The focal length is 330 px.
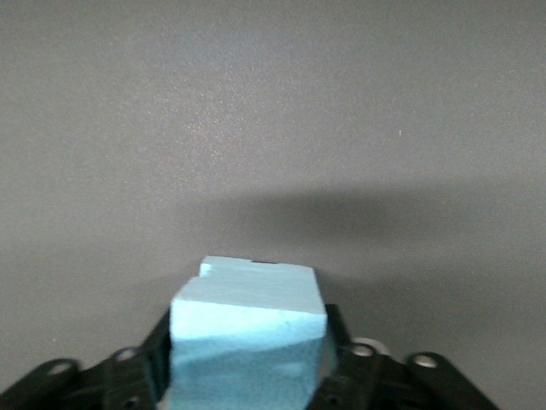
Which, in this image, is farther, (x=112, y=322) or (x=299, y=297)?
(x=112, y=322)

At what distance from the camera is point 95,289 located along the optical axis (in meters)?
0.180

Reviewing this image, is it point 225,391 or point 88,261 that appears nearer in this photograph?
point 225,391

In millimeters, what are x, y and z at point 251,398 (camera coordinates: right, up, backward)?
(-9, -71, -122)

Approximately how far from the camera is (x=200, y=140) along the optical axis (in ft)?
0.561

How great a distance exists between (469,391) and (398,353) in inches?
3.80

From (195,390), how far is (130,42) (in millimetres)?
164

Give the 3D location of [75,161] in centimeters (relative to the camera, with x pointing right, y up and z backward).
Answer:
(-10.5, 2.5, -17.3)

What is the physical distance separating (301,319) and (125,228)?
0.362 ft

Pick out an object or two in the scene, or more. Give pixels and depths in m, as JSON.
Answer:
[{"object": "block", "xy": [248, 295], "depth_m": 0.127}]

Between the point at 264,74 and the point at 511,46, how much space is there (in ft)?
0.410

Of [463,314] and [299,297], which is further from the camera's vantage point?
[463,314]

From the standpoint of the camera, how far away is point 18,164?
173 millimetres

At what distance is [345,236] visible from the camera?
6.90 inches

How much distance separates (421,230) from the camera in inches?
6.87

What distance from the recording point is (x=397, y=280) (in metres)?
0.178

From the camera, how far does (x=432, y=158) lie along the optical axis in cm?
17.1

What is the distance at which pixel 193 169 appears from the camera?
173 millimetres
